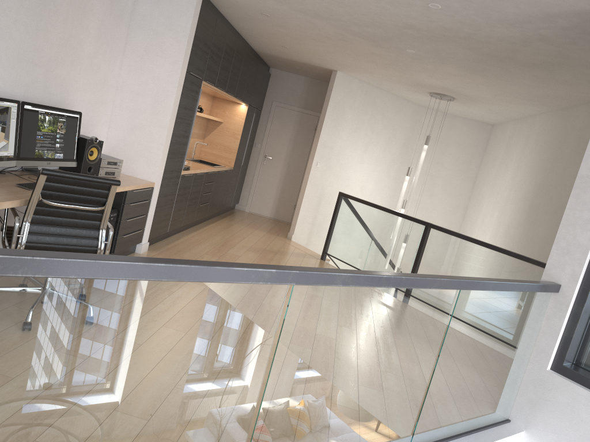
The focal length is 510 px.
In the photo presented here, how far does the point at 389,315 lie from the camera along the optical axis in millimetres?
2066

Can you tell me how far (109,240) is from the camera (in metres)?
3.34

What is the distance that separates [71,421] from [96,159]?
3.51 metres

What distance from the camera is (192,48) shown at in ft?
16.8

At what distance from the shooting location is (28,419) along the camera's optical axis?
4.16ft

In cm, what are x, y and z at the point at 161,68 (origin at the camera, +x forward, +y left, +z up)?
(499, 130, 149)

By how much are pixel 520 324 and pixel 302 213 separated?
541cm

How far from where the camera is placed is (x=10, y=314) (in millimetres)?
1171

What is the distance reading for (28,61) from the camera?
3682mm

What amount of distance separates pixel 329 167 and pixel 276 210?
1907mm

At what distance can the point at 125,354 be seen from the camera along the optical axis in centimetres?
138

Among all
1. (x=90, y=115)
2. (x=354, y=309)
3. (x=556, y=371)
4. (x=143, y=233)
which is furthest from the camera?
(x=143, y=233)

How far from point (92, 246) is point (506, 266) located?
3.98m

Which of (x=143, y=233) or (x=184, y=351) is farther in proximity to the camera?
(x=143, y=233)

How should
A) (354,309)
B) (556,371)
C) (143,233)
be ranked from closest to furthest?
(354,309) < (556,371) < (143,233)

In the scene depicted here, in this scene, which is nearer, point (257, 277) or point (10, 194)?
point (257, 277)

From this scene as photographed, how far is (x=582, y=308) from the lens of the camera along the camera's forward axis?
2.92m

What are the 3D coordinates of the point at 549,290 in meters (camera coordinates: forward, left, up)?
(2.89, -1.44, -0.39)

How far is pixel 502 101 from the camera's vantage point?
6.61 metres

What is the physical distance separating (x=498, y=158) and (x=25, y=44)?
693cm

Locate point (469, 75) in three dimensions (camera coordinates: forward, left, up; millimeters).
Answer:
(5619, -1923, 1606)

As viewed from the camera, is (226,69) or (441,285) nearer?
(441,285)

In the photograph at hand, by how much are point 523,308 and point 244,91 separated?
5.85m
